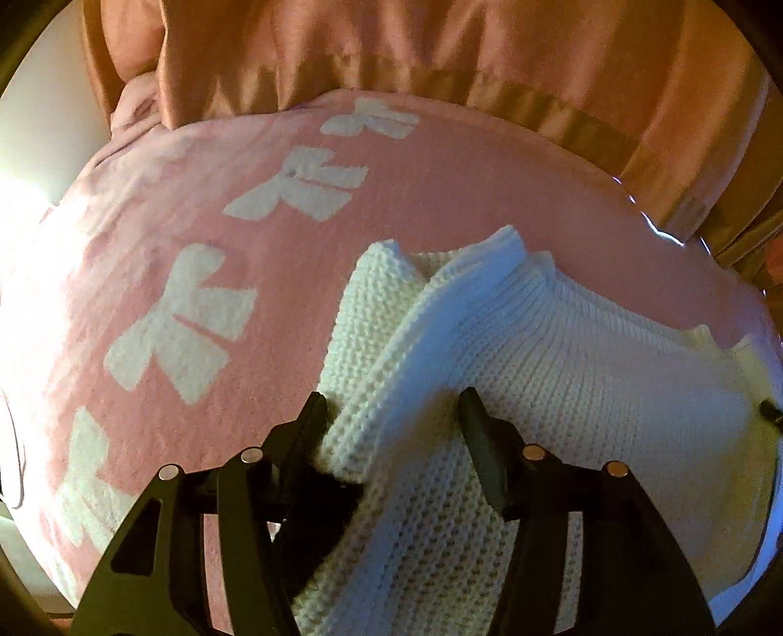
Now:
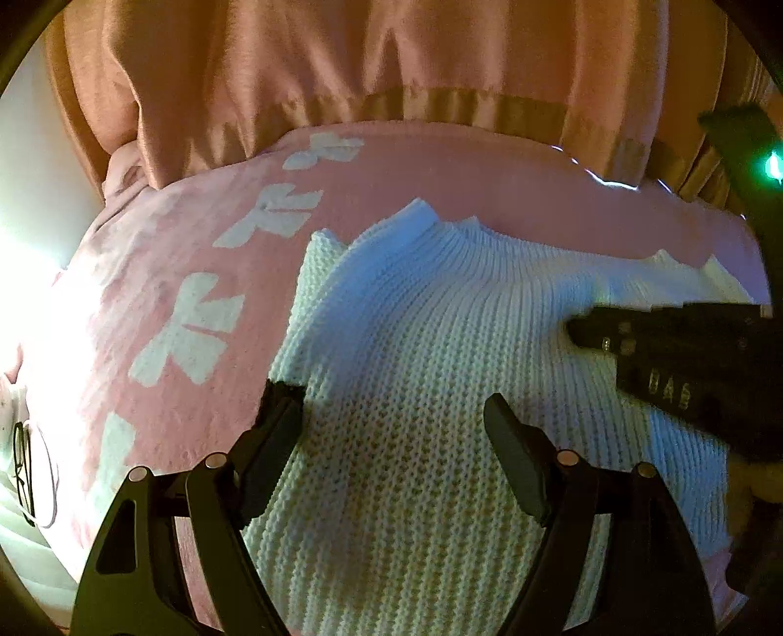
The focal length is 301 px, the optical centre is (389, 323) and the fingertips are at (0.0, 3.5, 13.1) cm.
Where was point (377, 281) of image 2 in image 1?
[455, 331]
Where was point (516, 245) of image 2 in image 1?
[591, 305]
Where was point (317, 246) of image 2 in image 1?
[380, 268]
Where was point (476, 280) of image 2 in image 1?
[553, 345]
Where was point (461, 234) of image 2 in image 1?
[545, 283]
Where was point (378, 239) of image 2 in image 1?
[467, 278]
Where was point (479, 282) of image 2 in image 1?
[555, 348]
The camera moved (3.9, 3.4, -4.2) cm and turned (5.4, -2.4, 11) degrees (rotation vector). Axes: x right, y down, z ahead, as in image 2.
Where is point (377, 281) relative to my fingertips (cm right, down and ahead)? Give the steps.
In image 1: (455, 331)
Lens distortion: small
With the camera's turn undone = (455, 331) rotated by (-5.4, 2.4, -11) degrees = (472, 345)
Parallax in x = 472 − 377 = 95 px
Pixels from centre = 472 − 389 = 83 px
Depth = (focal length × move right − pixels from centre × move ahead) / parallax = (301 × 3.9 − 83 × (-4.2)) / 95 = (1173.9 − (-348.6)) / 95 = 1522.5 / 95 = 16.0 cm
Right of the camera = (x − centre x) × depth / focal length = (377 − 389) × 16.0 / 301 = -0.6 cm
Down from the camera = (y − centre y) × depth / focal length = (281 − 323) × 16.0 / 301 = -2.2 cm
Offset = (right, down, depth) − fingertips = (-0.6, -2.2, 16.0) − (0.0, 3.5, 13.1) = (-0.6, -5.7, 2.9) cm
Between the fingers? no
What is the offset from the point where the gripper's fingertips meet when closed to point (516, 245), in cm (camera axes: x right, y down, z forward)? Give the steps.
In image 1: (591, 305)
Lens distortion: too large to triangulate
Depth ≈ 21.6 cm
Right of the camera ≈ 10.0 cm
Down from the camera ≈ -6.1 cm
Offset = (right, down, depth) − fingertips = (10.0, -6.1, 21.6) − (0.0, 3.5, 13.1) = (10.0, -9.6, 8.5) cm
Between the fingers? no
